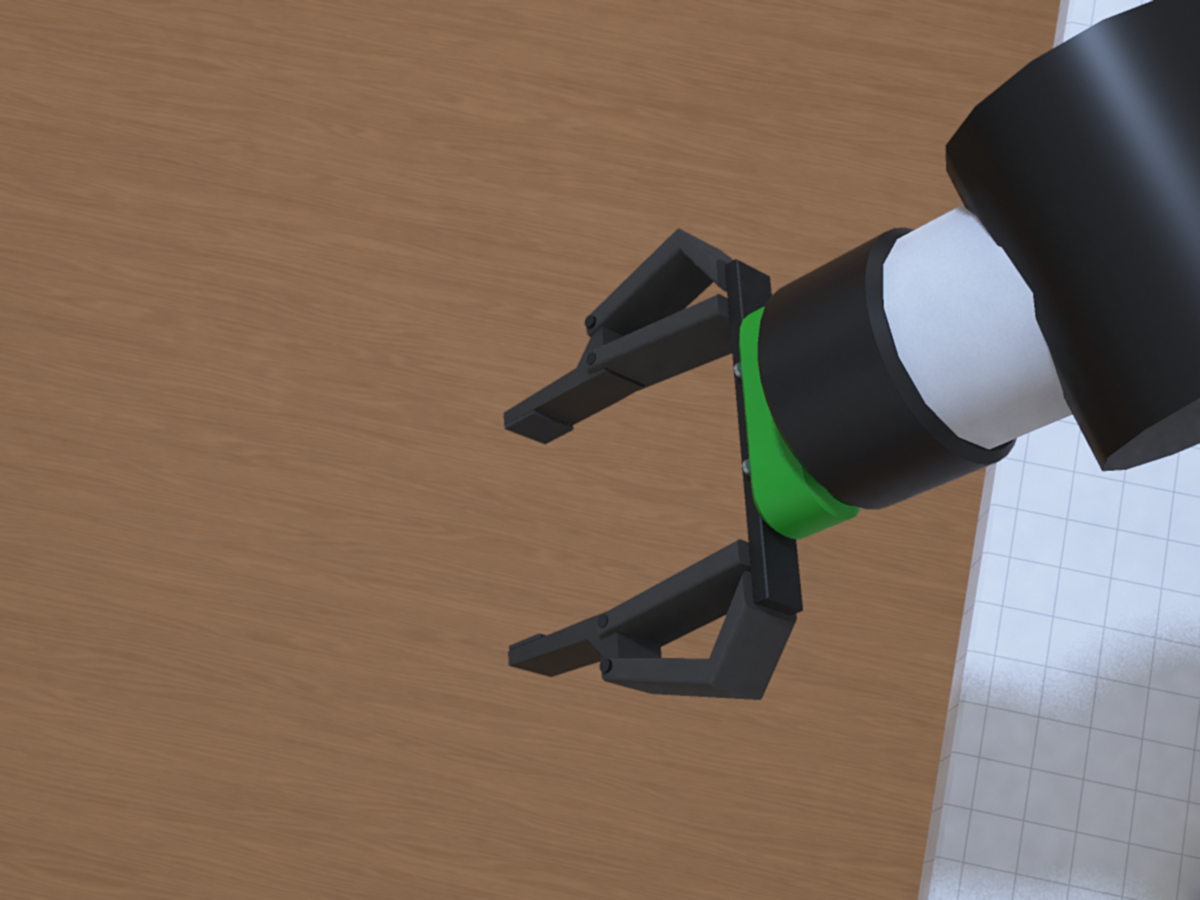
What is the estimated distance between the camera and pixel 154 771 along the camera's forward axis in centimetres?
147.5

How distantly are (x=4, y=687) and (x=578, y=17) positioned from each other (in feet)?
2.66

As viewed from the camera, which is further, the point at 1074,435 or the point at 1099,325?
the point at 1074,435

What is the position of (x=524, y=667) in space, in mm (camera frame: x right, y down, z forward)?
(-26, 74, 595)

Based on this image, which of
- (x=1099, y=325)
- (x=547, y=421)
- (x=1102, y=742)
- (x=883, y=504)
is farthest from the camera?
(x=1102, y=742)

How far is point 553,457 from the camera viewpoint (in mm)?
1550

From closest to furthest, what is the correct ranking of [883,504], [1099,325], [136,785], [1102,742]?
[1099,325] → [883,504] → [1102,742] → [136,785]

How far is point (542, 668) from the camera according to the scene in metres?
0.60

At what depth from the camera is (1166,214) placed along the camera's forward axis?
0.42m

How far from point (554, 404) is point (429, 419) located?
0.95 metres

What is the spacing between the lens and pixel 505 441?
1554mm

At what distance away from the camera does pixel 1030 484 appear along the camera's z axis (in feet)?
2.51

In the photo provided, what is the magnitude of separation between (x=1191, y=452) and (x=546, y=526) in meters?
0.83

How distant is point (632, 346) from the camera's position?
58.8 centimetres

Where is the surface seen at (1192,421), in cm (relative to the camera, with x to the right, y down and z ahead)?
(15.1, -0.7, 44.3)

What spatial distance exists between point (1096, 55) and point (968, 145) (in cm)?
4.1

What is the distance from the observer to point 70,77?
1657 millimetres

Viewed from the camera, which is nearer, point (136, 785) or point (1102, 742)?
point (1102, 742)

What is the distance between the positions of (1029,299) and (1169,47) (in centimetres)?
7.0

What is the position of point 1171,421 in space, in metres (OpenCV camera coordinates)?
(0.141, -0.007, 0.429)

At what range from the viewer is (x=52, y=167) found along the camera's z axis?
1631 mm

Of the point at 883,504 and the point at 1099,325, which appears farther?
the point at 883,504

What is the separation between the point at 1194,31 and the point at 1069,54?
30 mm
